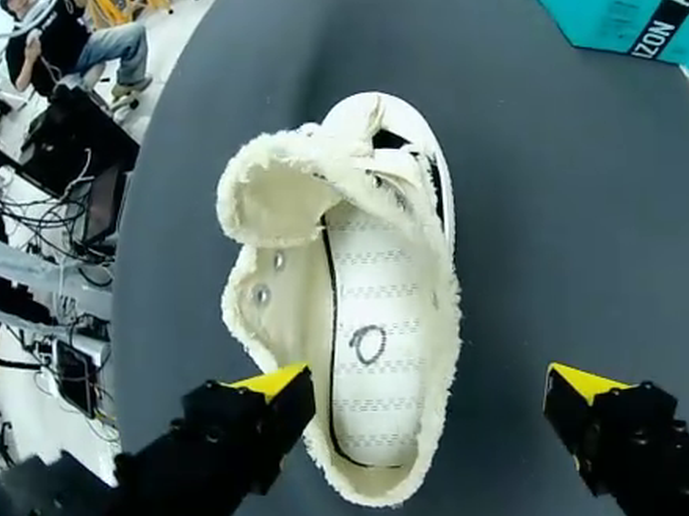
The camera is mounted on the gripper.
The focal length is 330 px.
Q: Report the depth value at pixel (603, 289). Measure in mm.
A: 192mm
Q: Give the depth of pixel (601, 0) relative to the camera. Measure in mm.
A: 175mm
Q: Estimate the camera's range to pixel (642, 259). Measure in mm.
A: 188mm
Q: what depth is pixel (190, 11) at
Measure in mm.
A: 377mm
Q: depth from camera for pixel (225, 258)
Measure in mm.
A: 251mm
Q: Based on this photo, what's the distance between pixel (601, 0) and pixel (603, 289)? Measure in mm.
A: 293mm
Q: Does pixel (159, 298) appear deeper in the image than pixel (261, 425)? (Y/N)
A: Y
